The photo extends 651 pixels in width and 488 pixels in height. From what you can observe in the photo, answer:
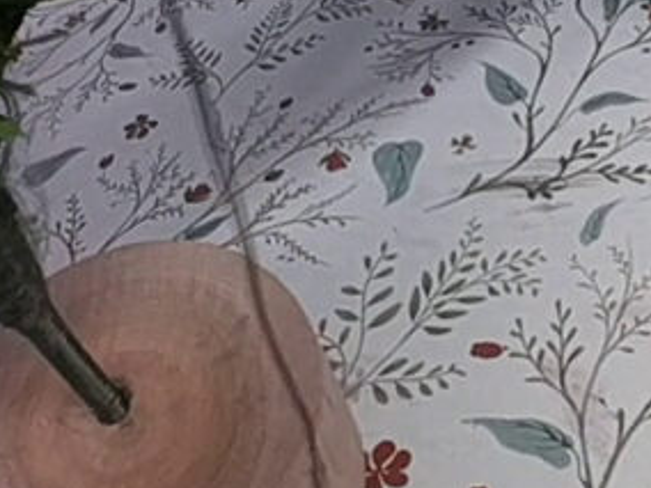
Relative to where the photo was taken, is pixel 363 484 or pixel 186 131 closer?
pixel 363 484

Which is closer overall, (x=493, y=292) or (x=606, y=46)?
(x=493, y=292)

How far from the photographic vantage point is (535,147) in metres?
0.282

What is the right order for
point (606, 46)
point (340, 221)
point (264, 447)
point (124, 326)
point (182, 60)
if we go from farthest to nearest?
point (182, 60) > point (606, 46) > point (340, 221) > point (124, 326) > point (264, 447)

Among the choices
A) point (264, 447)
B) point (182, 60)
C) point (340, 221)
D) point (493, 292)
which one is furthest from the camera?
point (182, 60)

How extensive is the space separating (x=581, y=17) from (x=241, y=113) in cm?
15.9

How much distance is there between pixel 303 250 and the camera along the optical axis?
275 mm

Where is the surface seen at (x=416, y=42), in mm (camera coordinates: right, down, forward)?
(40, -91, 343)

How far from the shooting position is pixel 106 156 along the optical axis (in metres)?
0.336

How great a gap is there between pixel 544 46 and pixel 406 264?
13.0cm

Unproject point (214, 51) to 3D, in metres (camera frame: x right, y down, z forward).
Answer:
(-0.056, -0.093, 0.374)

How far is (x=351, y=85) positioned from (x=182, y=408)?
189mm

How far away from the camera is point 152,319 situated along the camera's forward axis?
20.2cm

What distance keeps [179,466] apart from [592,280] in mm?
140

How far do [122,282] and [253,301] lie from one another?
0.041 metres

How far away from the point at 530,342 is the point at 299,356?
0.080m

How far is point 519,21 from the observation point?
0.337 m

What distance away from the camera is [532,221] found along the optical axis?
25.9 centimetres

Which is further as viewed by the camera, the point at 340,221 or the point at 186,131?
the point at 186,131

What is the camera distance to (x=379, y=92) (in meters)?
0.325

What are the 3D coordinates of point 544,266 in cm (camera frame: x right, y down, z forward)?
(7.0, 0.8, 24.6)

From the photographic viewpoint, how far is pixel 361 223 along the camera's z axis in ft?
0.908

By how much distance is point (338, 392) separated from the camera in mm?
194
